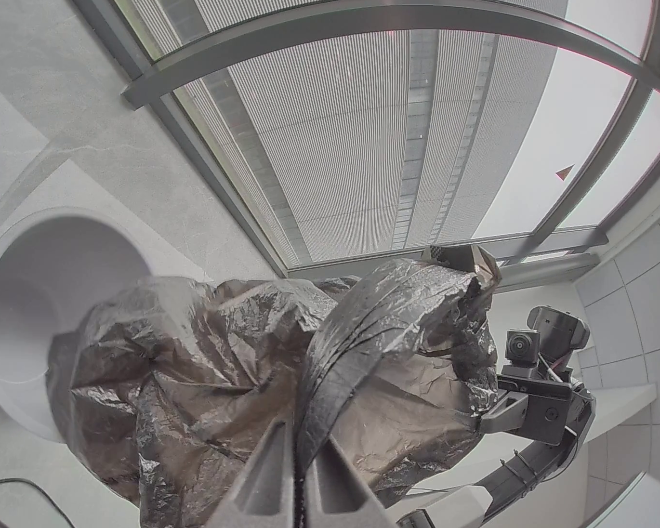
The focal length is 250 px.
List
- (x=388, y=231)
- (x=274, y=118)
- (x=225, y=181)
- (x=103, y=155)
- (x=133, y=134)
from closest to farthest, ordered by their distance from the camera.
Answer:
(x=103, y=155) < (x=133, y=134) < (x=274, y=118) < (x=225, y=181) < (x=388, y=231)

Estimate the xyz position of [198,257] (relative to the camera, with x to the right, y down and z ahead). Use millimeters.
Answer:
(-440, -25, 768)

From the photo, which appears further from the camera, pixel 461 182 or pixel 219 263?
pixel 461 182

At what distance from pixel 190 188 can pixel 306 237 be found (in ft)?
2.551

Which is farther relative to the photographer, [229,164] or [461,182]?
[461,182]

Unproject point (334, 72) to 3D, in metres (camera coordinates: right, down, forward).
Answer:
(0.028, -0.580, 0.660)

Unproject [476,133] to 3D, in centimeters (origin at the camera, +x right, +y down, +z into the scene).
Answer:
(59.3, -52.4, 88.4)

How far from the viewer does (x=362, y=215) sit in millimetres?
1315

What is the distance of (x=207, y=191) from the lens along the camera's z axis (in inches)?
35.29

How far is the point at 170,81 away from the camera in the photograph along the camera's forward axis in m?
0.479

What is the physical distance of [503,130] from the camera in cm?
86.1

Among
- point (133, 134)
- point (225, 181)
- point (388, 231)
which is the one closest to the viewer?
point (133, 134)

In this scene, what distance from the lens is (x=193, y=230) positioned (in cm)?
75.7

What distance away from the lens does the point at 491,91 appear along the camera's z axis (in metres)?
0.713

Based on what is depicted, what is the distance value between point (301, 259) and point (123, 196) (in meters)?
1.261

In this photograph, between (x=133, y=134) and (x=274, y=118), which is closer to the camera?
(x=133, y=134)

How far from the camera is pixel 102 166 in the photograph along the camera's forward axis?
39.7 cm

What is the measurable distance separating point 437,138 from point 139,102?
1011 mm

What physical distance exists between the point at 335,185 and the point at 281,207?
0.291 meters

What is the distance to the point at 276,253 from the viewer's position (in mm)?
1560

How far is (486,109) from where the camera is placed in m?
0.780

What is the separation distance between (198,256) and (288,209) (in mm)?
564

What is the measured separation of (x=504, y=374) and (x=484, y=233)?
165.5 centimetres
